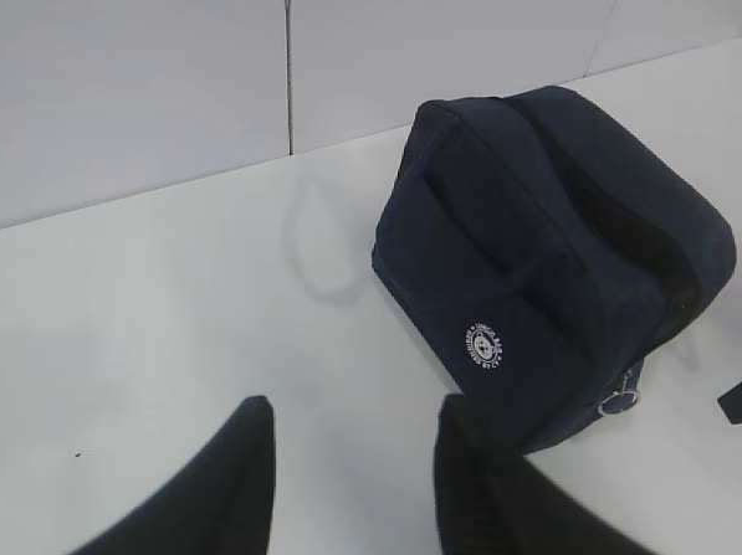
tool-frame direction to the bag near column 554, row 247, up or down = down
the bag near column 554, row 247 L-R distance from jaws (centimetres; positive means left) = -11.7
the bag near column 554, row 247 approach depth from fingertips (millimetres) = 234
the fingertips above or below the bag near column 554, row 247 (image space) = below
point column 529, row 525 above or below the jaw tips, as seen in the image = below
